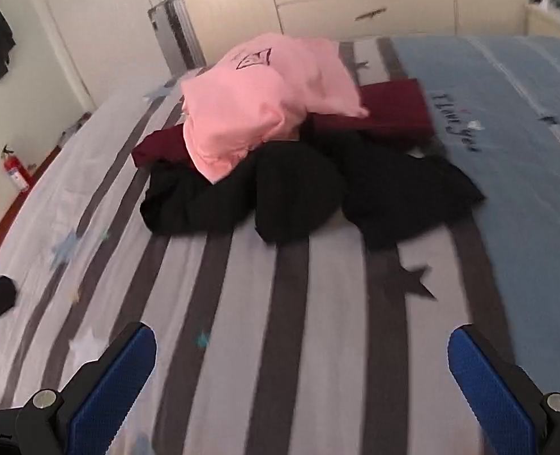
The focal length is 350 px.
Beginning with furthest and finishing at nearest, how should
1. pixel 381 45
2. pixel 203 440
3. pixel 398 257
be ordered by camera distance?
pixel 381 45 > pixel 398 257 > pixel 203 440

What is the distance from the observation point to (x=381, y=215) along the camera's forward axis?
14.90 inches

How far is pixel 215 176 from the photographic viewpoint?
1.545 ft

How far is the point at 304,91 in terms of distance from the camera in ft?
1.443

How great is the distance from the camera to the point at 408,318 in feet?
1.001

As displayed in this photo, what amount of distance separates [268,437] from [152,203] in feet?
1.203

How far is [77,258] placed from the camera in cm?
48.5

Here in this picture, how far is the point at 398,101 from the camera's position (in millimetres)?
547

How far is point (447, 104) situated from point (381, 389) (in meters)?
0.483

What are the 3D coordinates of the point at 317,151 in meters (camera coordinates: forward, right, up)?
(0.412, 0.046, 0.093)

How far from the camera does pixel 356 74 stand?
2.220 ft

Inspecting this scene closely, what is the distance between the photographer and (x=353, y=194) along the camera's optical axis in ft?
1.282

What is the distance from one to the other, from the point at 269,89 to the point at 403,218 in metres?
0.237

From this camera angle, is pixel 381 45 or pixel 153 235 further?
pixel 381 45

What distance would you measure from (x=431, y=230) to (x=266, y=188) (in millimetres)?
200

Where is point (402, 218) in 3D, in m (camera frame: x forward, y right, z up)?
(0.371, 0.138, 0.010)

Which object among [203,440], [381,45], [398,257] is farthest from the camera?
[381,45]

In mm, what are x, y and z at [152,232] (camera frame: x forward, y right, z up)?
(476, -184, -7)

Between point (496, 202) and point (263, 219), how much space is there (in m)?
0.289

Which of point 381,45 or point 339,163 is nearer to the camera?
point 339,163

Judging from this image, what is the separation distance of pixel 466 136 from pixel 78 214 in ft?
2.222

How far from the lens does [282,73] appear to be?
1.444 ft

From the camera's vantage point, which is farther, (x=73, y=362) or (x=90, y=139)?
(x=90, y=139)
